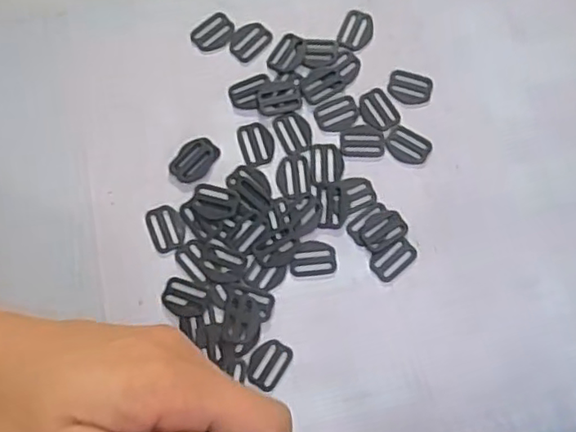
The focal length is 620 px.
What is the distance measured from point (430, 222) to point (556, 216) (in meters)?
0.090

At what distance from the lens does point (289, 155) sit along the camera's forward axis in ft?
1.475

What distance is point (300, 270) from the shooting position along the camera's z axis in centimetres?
42.9

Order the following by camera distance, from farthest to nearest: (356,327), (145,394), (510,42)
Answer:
(510,42) → (356,327) → (145,394)

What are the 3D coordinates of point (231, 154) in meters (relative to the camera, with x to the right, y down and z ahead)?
(-0.040, -0.044, 0.447)

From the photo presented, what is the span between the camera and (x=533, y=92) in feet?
1.503

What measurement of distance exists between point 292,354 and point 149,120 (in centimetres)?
19.5

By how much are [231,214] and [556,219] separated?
0.230 meters

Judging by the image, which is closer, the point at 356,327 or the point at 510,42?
the point at 356,327

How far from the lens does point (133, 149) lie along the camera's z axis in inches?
17.61

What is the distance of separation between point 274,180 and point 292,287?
0.252ft

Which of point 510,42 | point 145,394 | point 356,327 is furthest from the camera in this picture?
point 510,42

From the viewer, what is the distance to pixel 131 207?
0.442 meters

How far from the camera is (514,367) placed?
1.353ft

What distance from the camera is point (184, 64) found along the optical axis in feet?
1.521

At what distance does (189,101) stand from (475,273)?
9.45 inches

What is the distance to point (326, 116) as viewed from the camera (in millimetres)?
455

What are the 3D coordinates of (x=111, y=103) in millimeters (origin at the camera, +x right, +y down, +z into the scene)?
(-128, -82, 454)

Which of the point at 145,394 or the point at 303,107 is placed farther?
the point at 303,107

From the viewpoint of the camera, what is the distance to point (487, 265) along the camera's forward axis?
429mm

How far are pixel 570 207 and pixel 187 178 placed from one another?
10.78 inches

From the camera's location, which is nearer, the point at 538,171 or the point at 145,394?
the point at 145,394

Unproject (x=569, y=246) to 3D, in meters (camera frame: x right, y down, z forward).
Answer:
(0.197, 0.021, 0.428)
